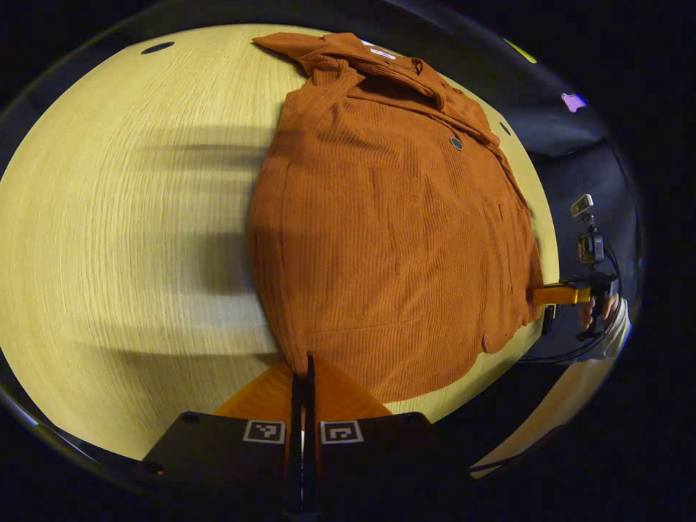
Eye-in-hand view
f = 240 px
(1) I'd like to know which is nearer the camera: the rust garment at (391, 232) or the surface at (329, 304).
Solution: the surface at (329, 304)
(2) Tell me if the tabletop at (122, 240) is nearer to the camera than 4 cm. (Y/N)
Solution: N
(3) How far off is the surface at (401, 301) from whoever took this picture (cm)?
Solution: approximately 17.1 cm
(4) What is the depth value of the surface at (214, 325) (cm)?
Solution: approximately 11.5 cm
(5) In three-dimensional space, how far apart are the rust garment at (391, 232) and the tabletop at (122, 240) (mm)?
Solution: approximately 186 mm
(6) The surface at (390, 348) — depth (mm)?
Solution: approximately 163 mm
